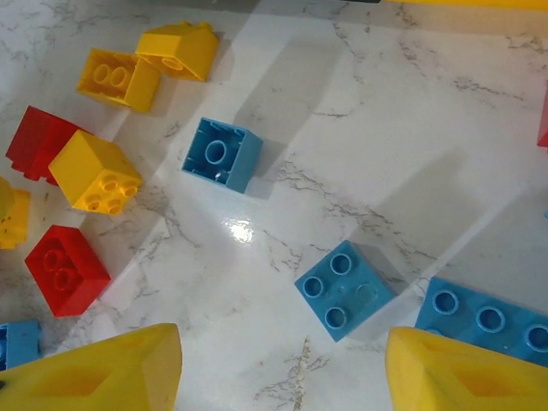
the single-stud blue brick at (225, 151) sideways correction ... 0.03 metres to the left.
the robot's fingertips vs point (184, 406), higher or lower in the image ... Higher.
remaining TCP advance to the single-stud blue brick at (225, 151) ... 0.12 metres.
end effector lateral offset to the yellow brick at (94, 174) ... 0.11 metres to the left.
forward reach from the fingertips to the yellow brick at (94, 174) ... 0.13 metres.
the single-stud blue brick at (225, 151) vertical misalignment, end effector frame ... 0.01 metres up.
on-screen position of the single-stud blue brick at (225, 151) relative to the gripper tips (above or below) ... Above.
